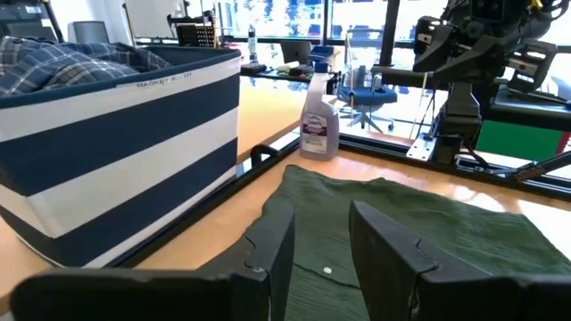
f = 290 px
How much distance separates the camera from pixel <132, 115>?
Close to 0.358 metres.
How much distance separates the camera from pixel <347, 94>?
Close to 2.856 metres.
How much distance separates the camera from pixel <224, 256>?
Close to 0.064 metres.
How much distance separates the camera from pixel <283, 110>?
Close to 1.074 metres.
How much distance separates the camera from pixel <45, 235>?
Close to 0.341 metres.
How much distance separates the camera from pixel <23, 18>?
Close to 2.389 metres.
